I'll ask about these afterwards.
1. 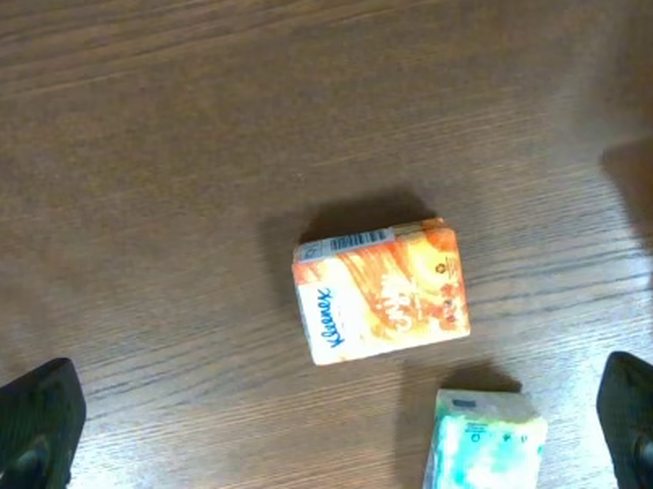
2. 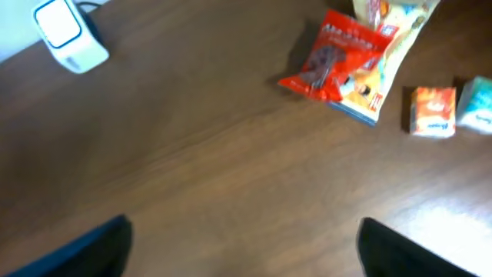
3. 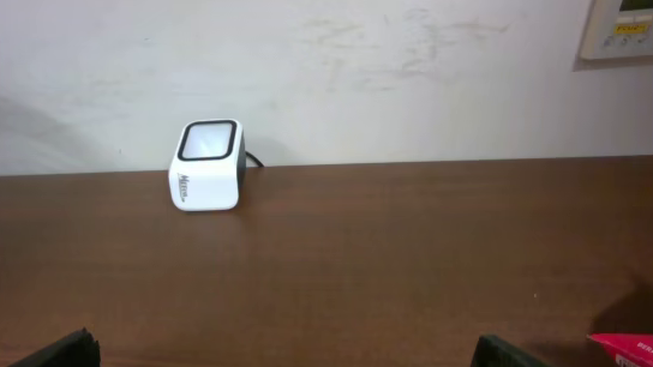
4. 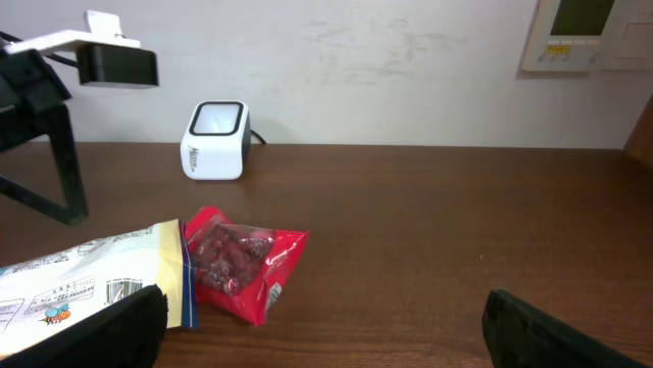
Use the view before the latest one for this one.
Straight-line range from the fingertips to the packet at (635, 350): 24.9 centimeters.
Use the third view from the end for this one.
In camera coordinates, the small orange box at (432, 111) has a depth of 38.1 centimeters.
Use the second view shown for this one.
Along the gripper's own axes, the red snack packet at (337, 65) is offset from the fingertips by 14.0 centimeters right, 1.4 centimeters up and 31.8 centimeters forward.
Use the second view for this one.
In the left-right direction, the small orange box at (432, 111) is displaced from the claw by 28.9 centimeters right.
